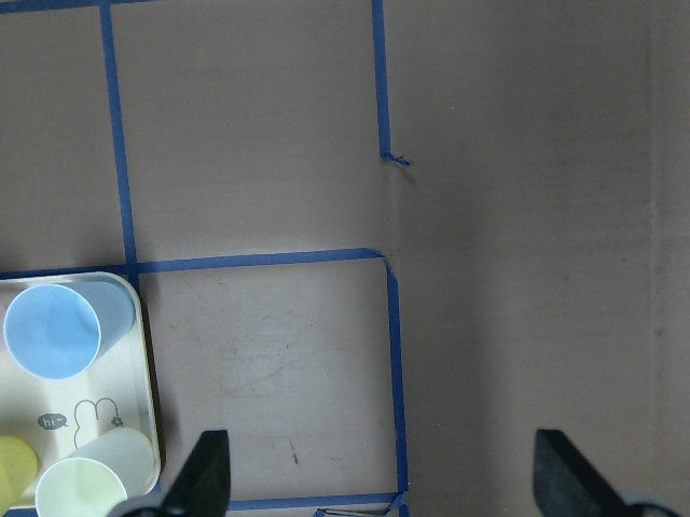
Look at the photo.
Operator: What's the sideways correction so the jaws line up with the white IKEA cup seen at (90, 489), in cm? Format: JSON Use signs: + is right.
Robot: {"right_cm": -25.2}
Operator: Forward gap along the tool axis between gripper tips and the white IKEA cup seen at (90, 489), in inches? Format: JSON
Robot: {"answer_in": 10.9}
